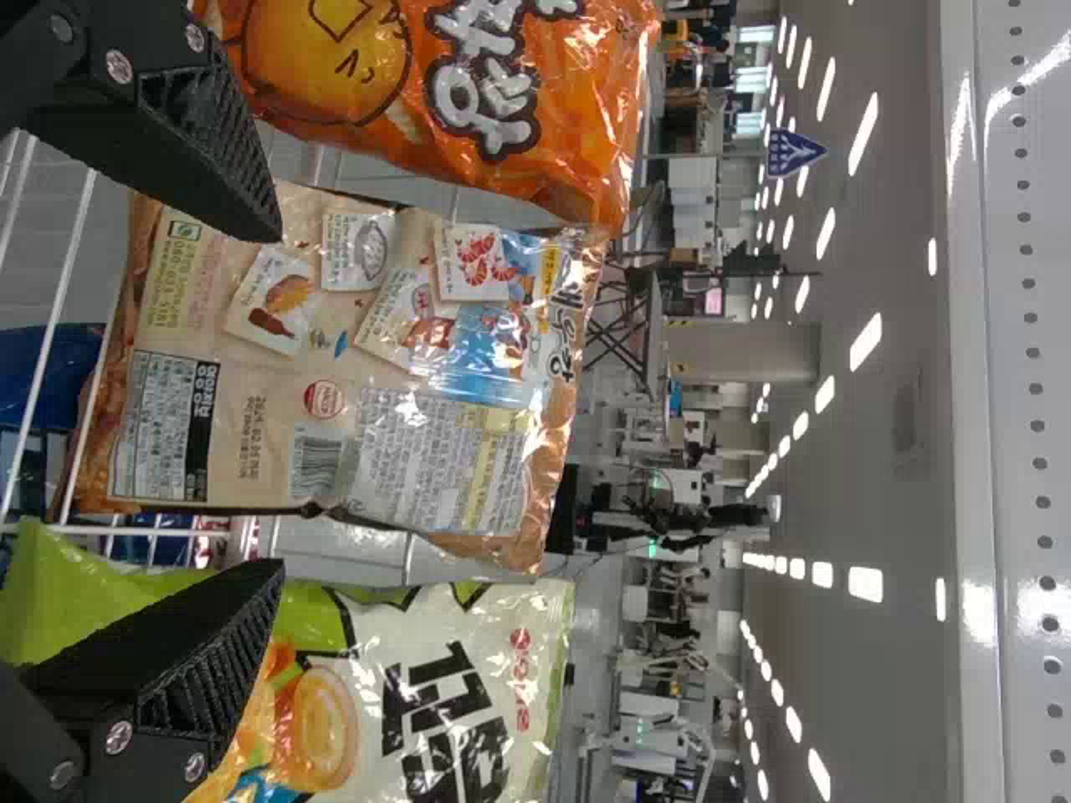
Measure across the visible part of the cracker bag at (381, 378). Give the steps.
Actual size: about 19.6 cm
Edges: (111, 335), (572, 410)
Size in pixels = sqrt((572 - 111)^2 + (410 - 335)^2) = 467 px
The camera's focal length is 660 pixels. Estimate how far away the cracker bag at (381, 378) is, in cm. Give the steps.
Depth = focal length * actual size / size in pixels = 660 * 19.6 / 467 = 27.7 cm
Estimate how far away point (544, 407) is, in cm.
30.3
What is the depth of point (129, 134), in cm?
12.0
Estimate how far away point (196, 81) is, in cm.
12.7
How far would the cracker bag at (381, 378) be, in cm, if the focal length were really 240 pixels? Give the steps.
Depth = focal length * actual size / size in pixels = 240 * 19.6 / 467 = 10.1 cm
